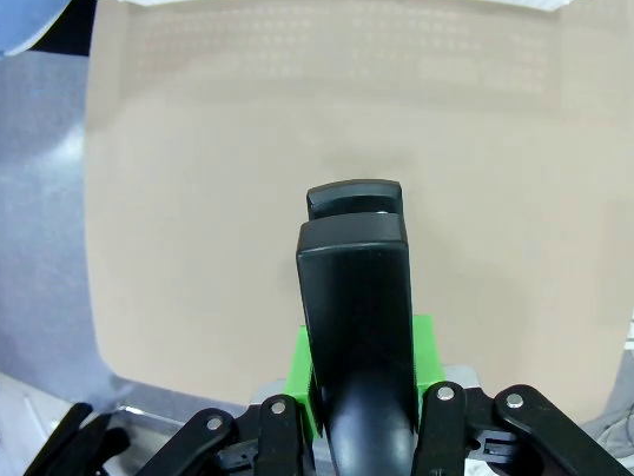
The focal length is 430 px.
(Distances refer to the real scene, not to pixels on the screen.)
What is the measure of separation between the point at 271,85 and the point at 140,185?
171mm

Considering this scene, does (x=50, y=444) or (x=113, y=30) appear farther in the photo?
(x=50, y=444)

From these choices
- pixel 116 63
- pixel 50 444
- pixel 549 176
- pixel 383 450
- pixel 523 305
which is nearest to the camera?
pixel 383 450

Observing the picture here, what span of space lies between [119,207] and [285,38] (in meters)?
0.247

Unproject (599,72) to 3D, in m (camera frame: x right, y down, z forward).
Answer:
(0.263, -0.155, 0.317)

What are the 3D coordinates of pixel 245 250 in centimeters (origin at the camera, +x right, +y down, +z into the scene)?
(-6.9, 1.2, 41.1)

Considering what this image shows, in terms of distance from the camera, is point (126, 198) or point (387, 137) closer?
point (387, 137)

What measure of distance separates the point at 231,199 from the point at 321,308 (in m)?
0.308

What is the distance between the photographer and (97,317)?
0.462 m

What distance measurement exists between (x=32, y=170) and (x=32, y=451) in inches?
66.70

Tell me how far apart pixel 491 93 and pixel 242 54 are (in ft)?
0.765

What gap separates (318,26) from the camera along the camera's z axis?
0.357m

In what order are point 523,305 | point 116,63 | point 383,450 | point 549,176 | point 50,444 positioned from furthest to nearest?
point 50,444 > point 116,63 > point 523,305 > point 549,176 > point 383,450

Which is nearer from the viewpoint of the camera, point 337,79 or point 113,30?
point 337,79

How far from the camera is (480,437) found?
94mm

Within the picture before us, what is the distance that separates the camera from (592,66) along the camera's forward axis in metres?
0.317

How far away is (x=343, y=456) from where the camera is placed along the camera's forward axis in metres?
0.122

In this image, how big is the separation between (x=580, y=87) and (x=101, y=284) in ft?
1.780

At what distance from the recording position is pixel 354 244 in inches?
4.25

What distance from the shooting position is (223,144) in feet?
1.294

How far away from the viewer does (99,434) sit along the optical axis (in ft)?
4.786

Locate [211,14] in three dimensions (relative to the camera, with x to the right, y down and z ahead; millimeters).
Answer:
(-106, -218, 372)

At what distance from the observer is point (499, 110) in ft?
1.128
